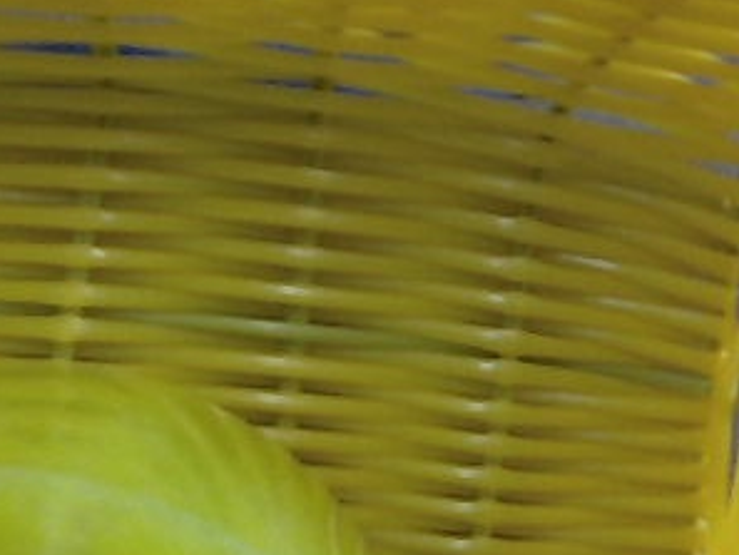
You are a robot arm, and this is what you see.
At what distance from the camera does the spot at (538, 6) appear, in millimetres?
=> About 142 millimetres from the camera.
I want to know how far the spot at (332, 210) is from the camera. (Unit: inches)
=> 6.4 inches from the camera.
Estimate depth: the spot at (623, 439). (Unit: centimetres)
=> Around 17.1 centimetres.
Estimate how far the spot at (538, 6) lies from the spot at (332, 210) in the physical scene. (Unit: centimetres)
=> approx 4.1 centimetres
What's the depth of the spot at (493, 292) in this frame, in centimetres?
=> Around 16.7 centimetres.
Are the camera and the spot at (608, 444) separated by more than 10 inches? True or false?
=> False.
